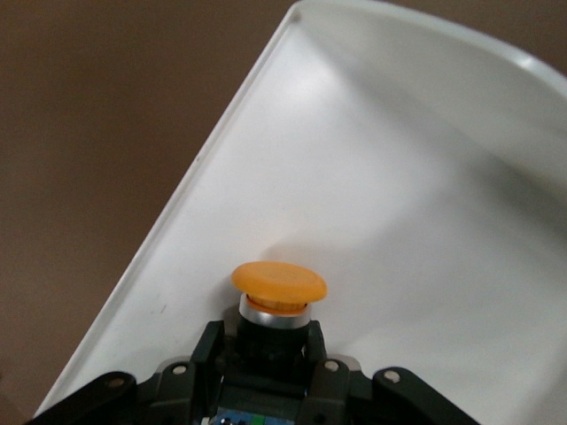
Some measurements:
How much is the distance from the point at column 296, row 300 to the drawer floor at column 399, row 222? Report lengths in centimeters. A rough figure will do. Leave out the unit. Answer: 7
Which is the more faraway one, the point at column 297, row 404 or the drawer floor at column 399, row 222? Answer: drawer floor at column 399, row 222
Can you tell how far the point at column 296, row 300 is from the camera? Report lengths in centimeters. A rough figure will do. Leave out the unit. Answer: 13
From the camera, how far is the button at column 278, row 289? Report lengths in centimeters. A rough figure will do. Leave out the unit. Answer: 13
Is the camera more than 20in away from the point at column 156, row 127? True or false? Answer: false
